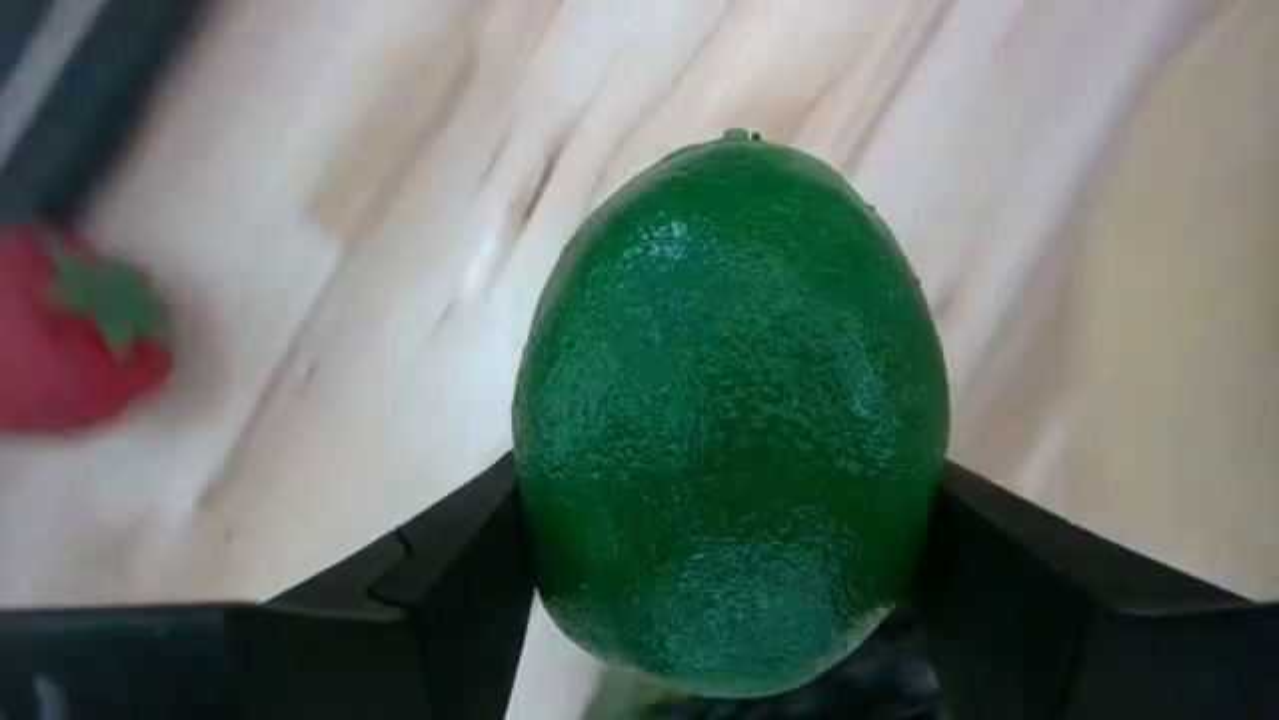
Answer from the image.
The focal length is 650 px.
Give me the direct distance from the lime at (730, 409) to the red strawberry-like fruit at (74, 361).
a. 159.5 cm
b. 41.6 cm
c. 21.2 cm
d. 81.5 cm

c.

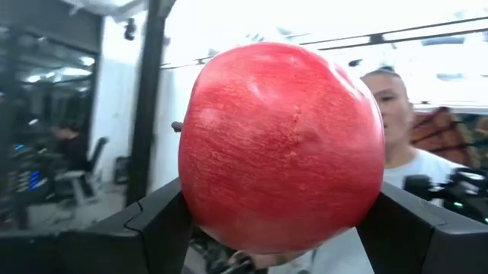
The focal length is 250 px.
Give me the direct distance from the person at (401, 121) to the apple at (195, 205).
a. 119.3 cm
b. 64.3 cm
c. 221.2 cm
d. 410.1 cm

b.

